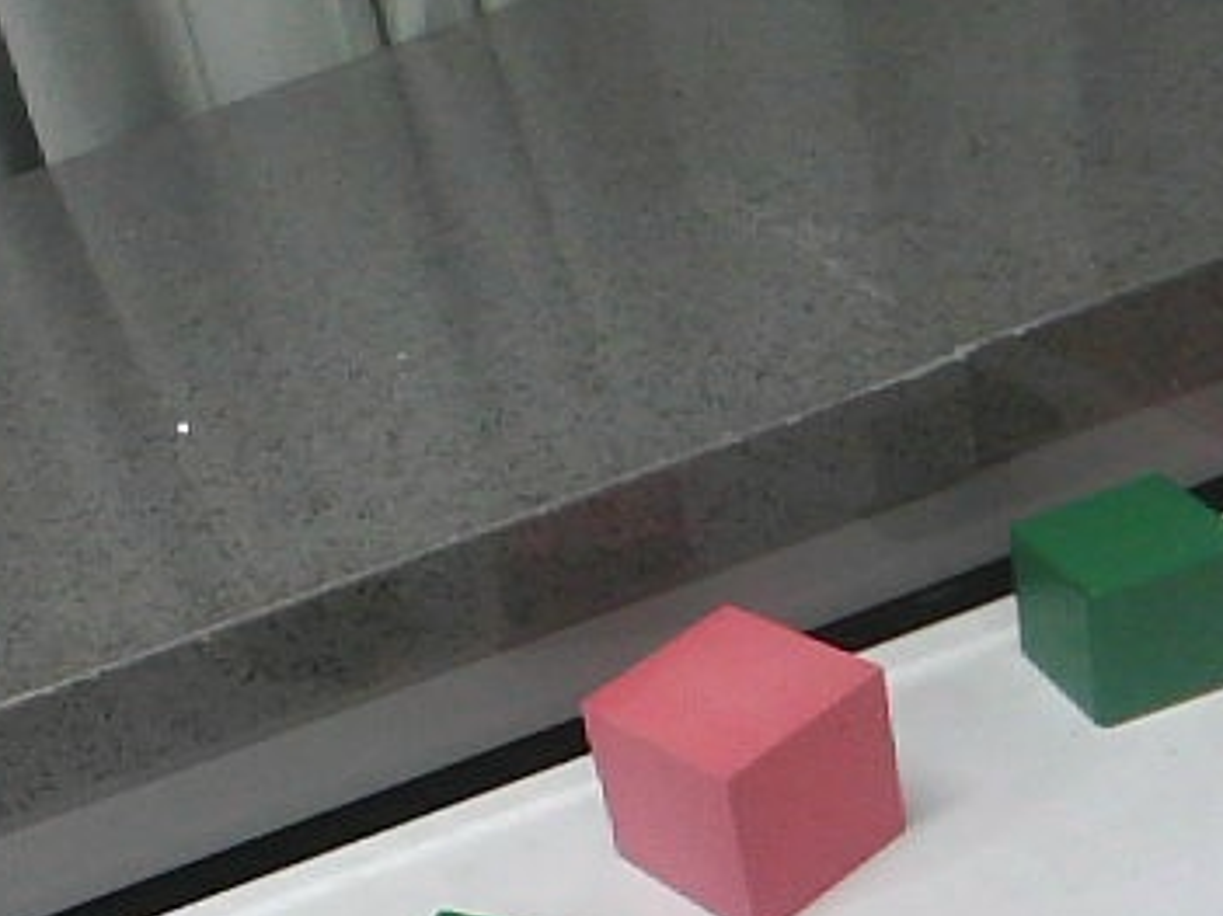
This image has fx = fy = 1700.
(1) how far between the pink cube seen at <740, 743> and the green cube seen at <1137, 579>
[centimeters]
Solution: 13 centimeters.
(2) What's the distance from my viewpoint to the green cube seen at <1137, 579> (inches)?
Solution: 19 inches.
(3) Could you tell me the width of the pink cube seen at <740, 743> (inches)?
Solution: 4 inches.
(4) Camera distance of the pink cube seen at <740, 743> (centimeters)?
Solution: 46 centimeters.
